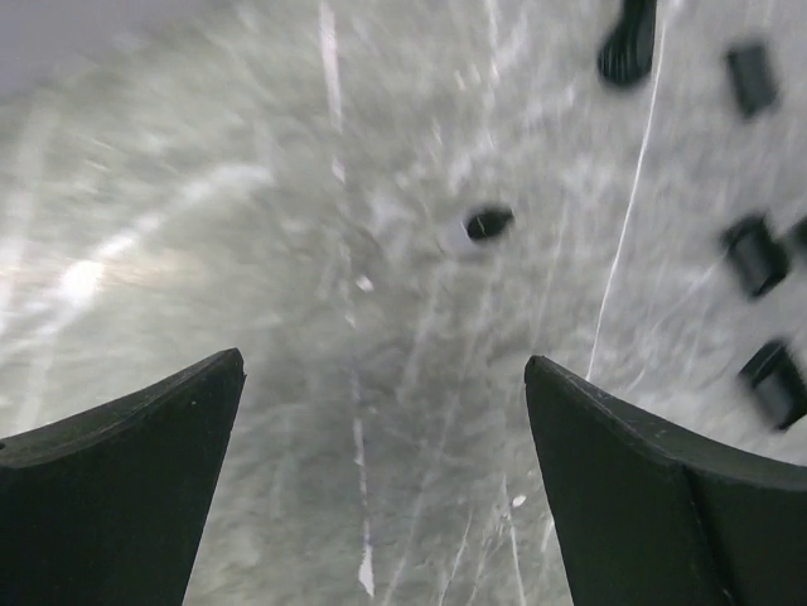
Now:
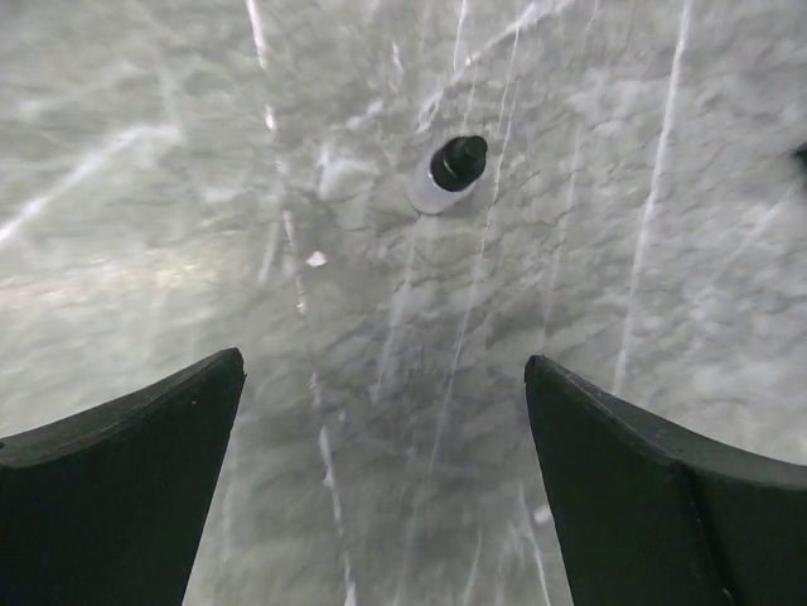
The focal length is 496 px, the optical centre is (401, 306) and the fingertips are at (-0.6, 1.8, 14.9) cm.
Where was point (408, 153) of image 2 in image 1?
[440, 208]
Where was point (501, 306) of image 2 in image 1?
[500, 333]
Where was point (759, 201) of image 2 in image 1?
[693, 270]
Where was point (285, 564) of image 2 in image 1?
[319, 527]
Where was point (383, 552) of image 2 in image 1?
[396, 521]
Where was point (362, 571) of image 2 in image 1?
[378, 535]
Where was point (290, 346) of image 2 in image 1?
[339, 351]
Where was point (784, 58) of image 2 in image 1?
[718, 162]
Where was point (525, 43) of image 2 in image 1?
[533, 135]
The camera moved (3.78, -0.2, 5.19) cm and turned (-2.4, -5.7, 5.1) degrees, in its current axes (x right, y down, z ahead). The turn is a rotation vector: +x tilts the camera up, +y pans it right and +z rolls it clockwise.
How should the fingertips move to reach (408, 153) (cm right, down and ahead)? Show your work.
Match in image 1: (440, 208)
Lens distortion: small
With the camera's turn undone = (440, 208) rotated by (2.4, 5.7, -5.1) degrees = (481, 180)
Shift in x = 481 − 408 = 73 px
Pixels from centre = 481 − 401 = 80 px
Depth = (focal length × move right − pixels from centre × move ahead) ÷ shift = (496 × 3.78 − 80 × 5.19) ÷ 73 = (1874.88 − 415.2) ÷ 73 = 1459.68 ÷ 73 = 20.0 cm
Right of the camera = (x − centre x) × depth ÷ focal length = (408 − 401) × 20.0 ÷ 496 = 0.3 cm
Down from the camera = (y − centre y) × depth ÷ focal length = (153 − 306) × 20.0 ÷ 496 = -6.2 cm
Offset = (right, down, depth) − fingertips = (0.3, -6.2, 20.0) − (-0.6, 1.8, 14.9) = (0.9, -8.0, 5.1) cm
Between the fingers? no
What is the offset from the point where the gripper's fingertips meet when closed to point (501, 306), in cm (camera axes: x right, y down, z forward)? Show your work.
Match in image 1: (500, 333)
Lens distortion: small
With the camera's turn undone = (500, 333) rotated by (2.4, 5.7, -5.1) degrees = (553, 301)
Shift in x = 553 − 501 = 52 px
Pixels from centre = 553 − 401 = 152 px
Depth = (focal length × move right − pixels from centre × move ahead) ÷ shift = (496 × 3.78 − 152 × 5.19) ÷ 52 = (1874.88 − 788.88) ÷ 52 = 1086 ÷ 52 = 20.9 cm
Right of the camera = (x − centre x) × depth ÷ focal length = (501 − 401) × 20.9 ÷ 496 = 4.2 cm
Down from the camera = (y − centre y) × depth ÷ focal length = (306 − 306) × 20.9 ÷ 496 = 0.0 cm
Offset = (right, down, depth) − fingertips = (4.2, 0.0, 20.9) − (-0.6, 1.8, 14.9) = (4.8, -1.8, 6.0) cm
Between the fingers? no
